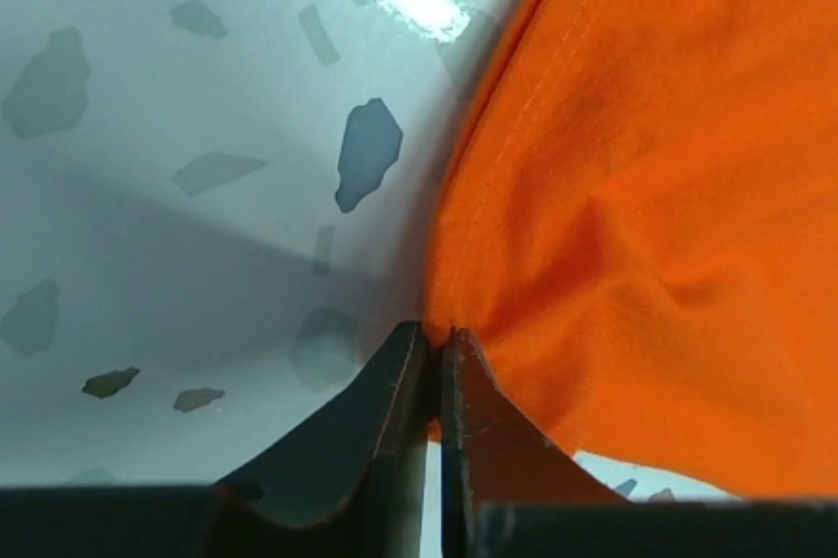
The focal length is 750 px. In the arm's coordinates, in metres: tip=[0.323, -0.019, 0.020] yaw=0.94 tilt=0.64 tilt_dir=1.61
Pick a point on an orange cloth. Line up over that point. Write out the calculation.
Orange cloth: pixel (756, 246)
Going straight down, the gripper lands at: (406, 308)
Error right in the image ≈ 0.105 m
Error up in the image ≈ -0.012 m (as if seen from straight overhead; perspective puts the point's pixel above the landing spot)
Image right, in the arm's axes = (cos(yaw), sin(yaw)) = (cos(0.94), sin(0.94)) = (0.590, 0.808)
Image up, in the arm's axes = (-sin(yaw), cos(yaw)) = (-0.808, 0.590)
Move = error right × image right + error up × image up = 0.105 × (0.590, 0.808) + (-0.012) × (-0.808, 0.590) = (0.072, 0.078) m
Goal = tip + move = (0.323, -0.019) + (0.072, 0.078) = (0.395, 0.059) m
Distance to move = √(0.072² + 0.078²) = 0.106 m
Lined up before moving (within 0.02 m)? 0.106 ≥ 0.02, so no
